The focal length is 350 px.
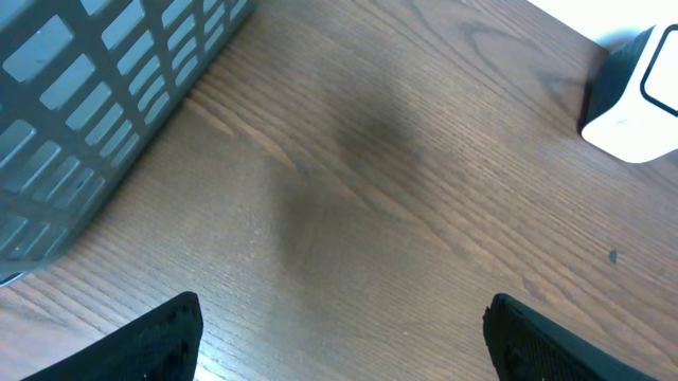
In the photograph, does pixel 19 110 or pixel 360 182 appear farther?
pixel 360 182

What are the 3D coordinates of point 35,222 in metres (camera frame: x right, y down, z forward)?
(-0.160, 0.016, 0.178)

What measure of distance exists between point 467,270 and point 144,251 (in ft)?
0.908

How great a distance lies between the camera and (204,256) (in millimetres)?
272

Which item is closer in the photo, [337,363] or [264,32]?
[337,363]

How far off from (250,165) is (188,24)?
0.394 ft

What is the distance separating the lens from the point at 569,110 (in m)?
0.405

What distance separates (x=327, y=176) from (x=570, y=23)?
391mm

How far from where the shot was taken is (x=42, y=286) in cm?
24.2

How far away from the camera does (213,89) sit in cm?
31.0

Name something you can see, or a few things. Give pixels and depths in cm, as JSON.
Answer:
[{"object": "white box-shaped scanner", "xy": [636, 101], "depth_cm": 34.4}]

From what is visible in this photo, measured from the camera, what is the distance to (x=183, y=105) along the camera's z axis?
0.299m

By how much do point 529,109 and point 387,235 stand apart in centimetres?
23.3

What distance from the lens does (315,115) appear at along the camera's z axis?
326mm

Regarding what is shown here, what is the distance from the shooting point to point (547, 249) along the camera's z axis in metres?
0.347

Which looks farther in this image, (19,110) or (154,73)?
(154,73)

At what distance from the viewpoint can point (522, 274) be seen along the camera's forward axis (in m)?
0.333

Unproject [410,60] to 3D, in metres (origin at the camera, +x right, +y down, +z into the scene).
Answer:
(0.074, -0.141, 0.370)
